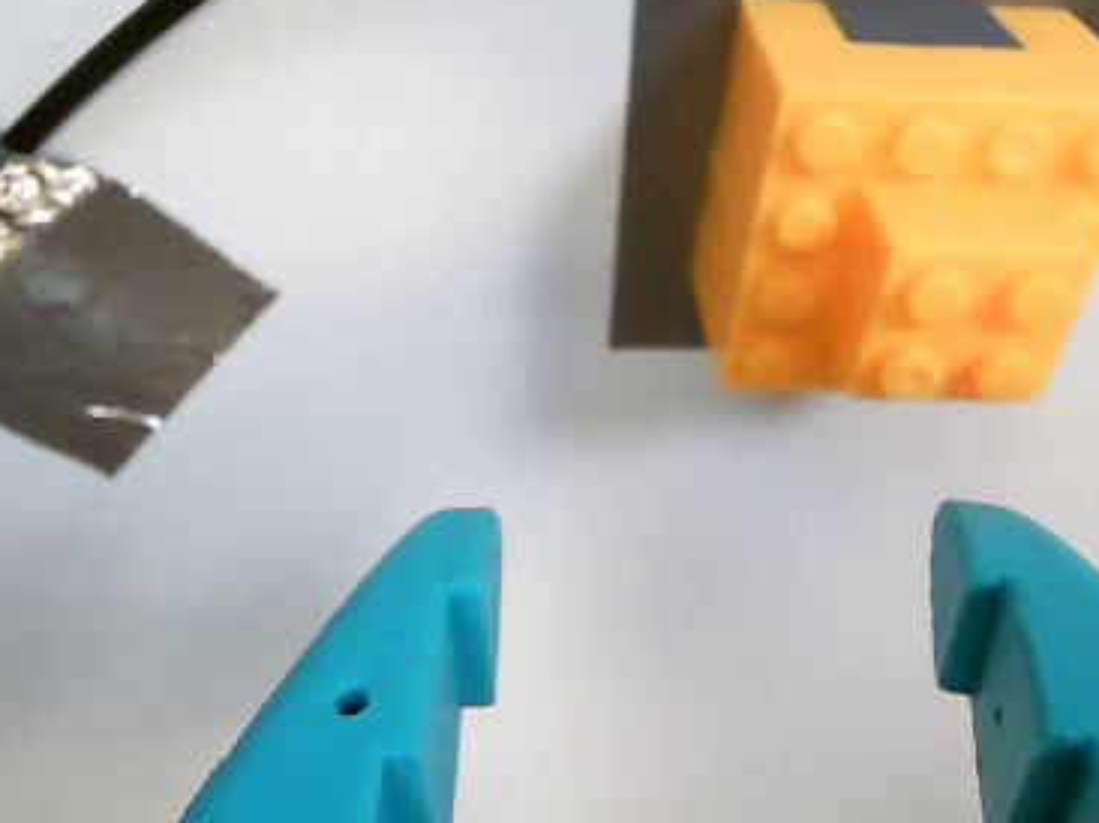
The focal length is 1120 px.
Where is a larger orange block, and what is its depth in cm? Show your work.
Pixel: (914, 202)
Edges: (918, 399), (938, 45)
Apparent size = √((938 − 918)² + (399 − 45)²) = 355 px
Real size ≈ 2.8 cm
Distance from the camera = focal length × real size / apparent size = 1120 × 2.8 / 355 = 8.8 cm
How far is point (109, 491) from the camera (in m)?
0.13
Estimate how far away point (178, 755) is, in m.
0.16
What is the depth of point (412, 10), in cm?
9.7
